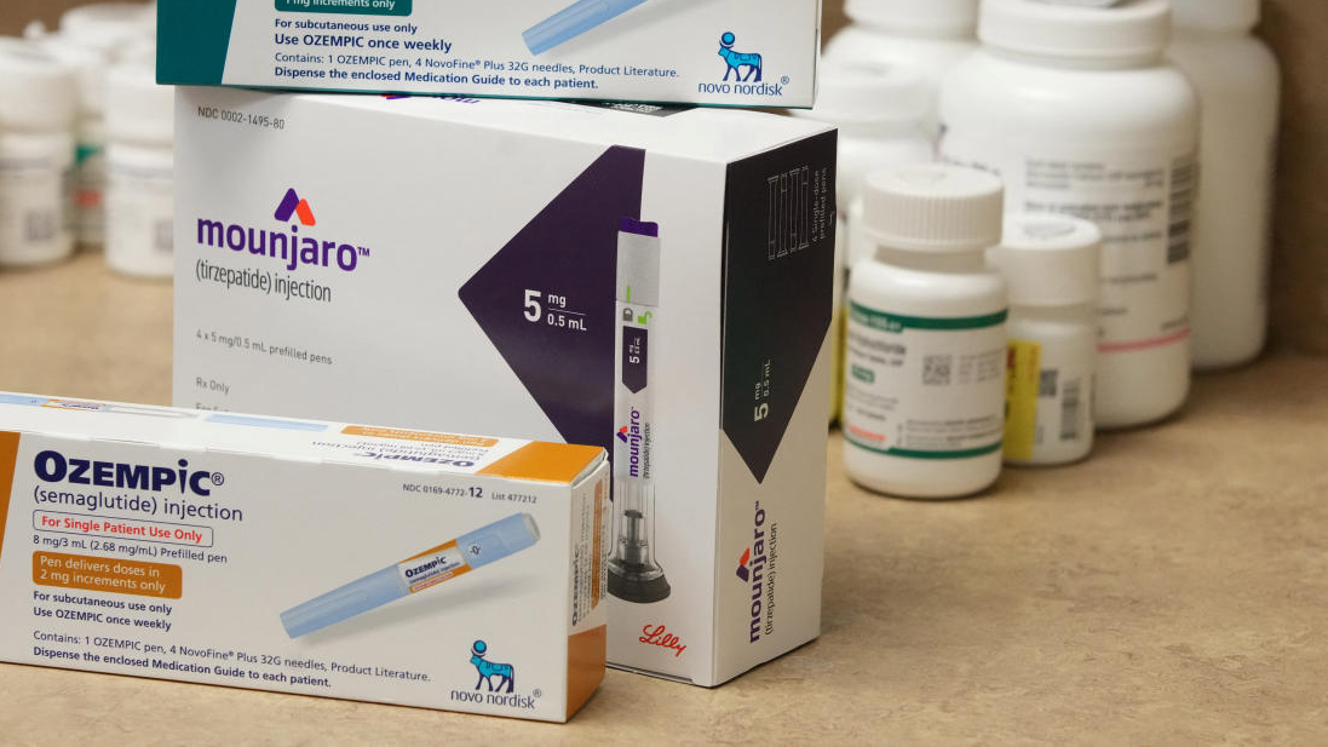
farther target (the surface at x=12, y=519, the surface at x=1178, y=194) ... surface at x=1178, y=194
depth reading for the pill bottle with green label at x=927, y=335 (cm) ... 90
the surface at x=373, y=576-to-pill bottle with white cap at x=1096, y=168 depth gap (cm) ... 20
